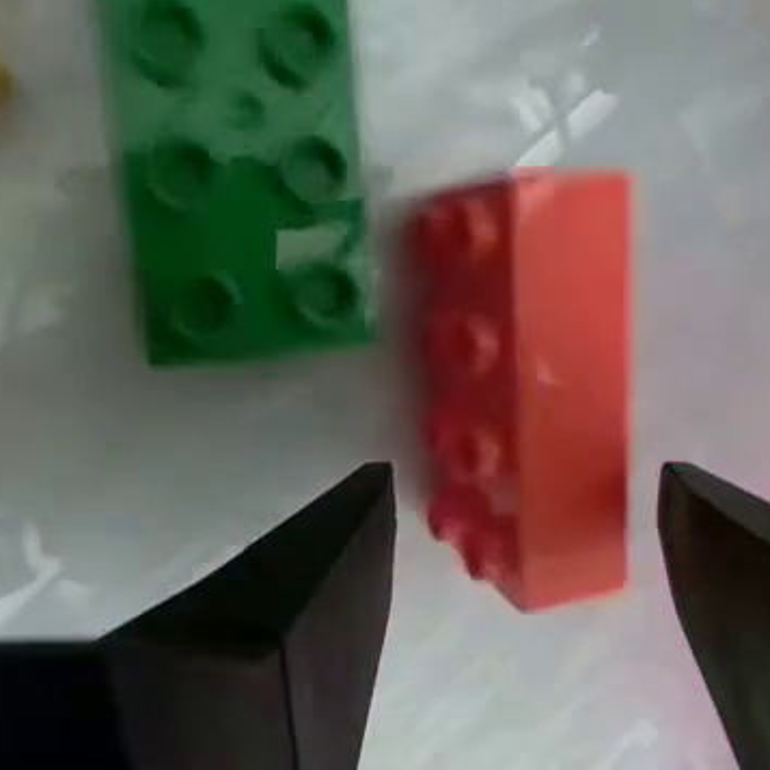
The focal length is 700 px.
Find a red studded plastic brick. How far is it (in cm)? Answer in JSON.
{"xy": [527, 382], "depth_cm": 10.5}
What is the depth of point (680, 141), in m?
0.142
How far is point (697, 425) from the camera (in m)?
0.157
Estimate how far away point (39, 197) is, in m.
0.101
